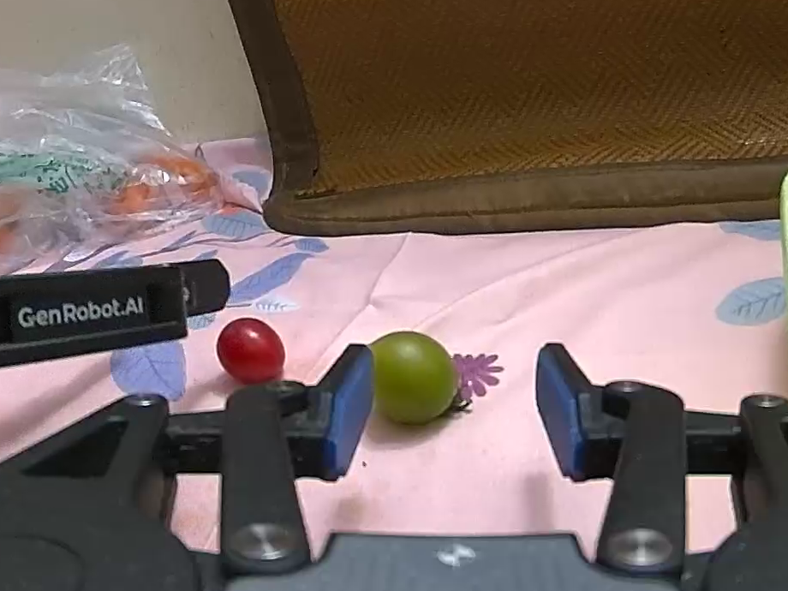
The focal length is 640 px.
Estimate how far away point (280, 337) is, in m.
0.231
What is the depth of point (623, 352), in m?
0.211
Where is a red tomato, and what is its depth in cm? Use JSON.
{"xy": [249, 349], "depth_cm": 22.1}
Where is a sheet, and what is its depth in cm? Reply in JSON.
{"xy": [595, 292], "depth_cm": 24.9}
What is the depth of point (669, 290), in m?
0.241
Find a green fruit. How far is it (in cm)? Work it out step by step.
Position in the image: (413, 375)
Edge pixels: (411, 332), (419, 427)
Size in the image = sqrt((419 - 411)**2 + (427 - 332)**2) = 95 px
Real size ~ 3.0 cm
Distance = focal length * real size / size in the image = 640 * 3.0 / 95 = 20.2 cm
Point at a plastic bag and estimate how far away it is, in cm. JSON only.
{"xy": [39, 163], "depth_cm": 37.3}
